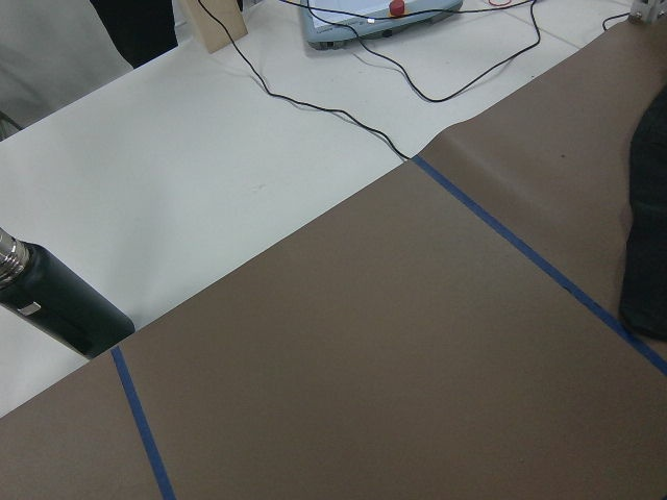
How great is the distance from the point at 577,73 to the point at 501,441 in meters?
0.467

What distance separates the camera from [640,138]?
0.529 m

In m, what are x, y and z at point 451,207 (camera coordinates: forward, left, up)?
(0.532, -0.129, 0.049)

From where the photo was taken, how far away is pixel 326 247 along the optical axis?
0.535 metres

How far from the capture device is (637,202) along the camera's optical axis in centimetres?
49.0

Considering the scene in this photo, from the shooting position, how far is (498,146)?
56.7 centimetres

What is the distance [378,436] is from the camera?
415 mm

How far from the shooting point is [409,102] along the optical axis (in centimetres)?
79.7

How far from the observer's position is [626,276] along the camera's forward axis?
0.448 metres

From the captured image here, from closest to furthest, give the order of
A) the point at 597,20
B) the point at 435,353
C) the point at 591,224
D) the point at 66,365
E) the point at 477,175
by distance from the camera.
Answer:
the point at 435,353 < the point at 591,224 < the point at 477,175 < the point at 66,365 < the point at 597,20

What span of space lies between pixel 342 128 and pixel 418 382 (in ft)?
1.588

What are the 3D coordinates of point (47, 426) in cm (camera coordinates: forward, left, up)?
(48.1, 28.5, -17.3)

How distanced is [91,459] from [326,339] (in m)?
0.248

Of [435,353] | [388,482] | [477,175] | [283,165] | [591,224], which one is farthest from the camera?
[283,165]

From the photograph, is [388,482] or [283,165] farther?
[283,165]

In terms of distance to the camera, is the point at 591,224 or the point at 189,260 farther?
the point at 189,260

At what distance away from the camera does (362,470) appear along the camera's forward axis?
403 millimetres

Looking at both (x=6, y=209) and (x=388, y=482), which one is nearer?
(x=388, y=482)

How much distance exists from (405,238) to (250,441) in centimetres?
25.5

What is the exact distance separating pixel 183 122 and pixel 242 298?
49.7 cm

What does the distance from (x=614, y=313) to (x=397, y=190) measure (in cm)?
25.2

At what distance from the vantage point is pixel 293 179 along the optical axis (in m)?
0.748

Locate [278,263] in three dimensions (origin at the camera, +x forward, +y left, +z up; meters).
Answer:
(0.536, 0.061, -0.011)
